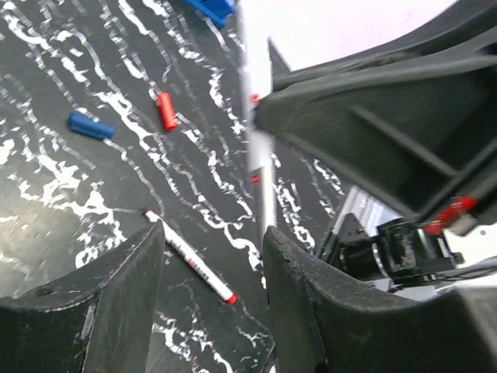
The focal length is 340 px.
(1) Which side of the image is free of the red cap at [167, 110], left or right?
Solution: right
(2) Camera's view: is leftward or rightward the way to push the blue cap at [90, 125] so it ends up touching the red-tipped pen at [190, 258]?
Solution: rightward
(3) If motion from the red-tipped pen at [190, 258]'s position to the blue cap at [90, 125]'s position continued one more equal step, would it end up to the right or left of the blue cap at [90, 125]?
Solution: left
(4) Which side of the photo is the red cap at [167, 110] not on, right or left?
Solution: right
